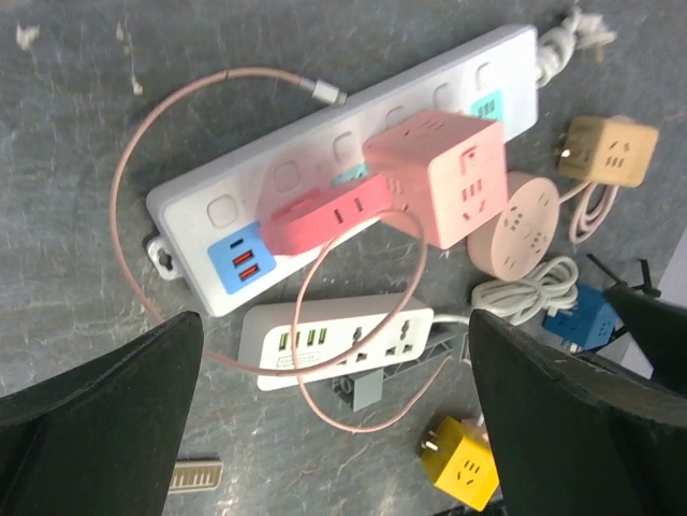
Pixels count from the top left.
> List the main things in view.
Power strips, plug adapters, cables, gripper fingers
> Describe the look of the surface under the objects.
Dark grey, scuffed, with pale specks
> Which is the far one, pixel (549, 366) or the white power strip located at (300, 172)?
The white power strip located at (300, 172)
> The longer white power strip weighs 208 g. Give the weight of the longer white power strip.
208 g
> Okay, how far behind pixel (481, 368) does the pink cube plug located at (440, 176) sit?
11.7 centimetres
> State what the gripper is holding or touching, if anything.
The gripper does not appear to be holding anything.
